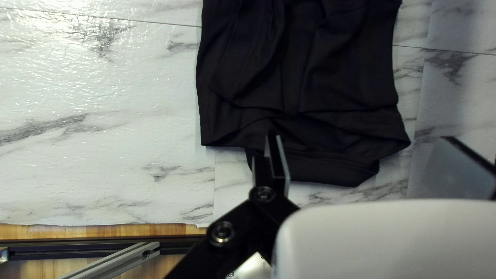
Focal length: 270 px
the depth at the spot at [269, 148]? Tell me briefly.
The depth is 13.1 cm.
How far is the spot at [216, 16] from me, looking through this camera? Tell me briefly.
34.5 cm from the camera.
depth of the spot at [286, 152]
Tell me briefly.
I'd say 38.2 cm.
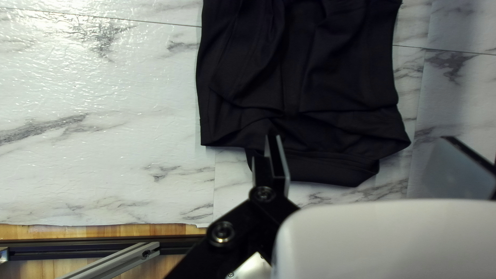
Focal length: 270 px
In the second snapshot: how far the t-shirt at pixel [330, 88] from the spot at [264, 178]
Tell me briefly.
Best guess: 28.9 cm.
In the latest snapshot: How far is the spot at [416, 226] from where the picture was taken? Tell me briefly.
Estimated at 7.2 cm.
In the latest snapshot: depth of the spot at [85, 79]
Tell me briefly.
34.7 cm from the camera.
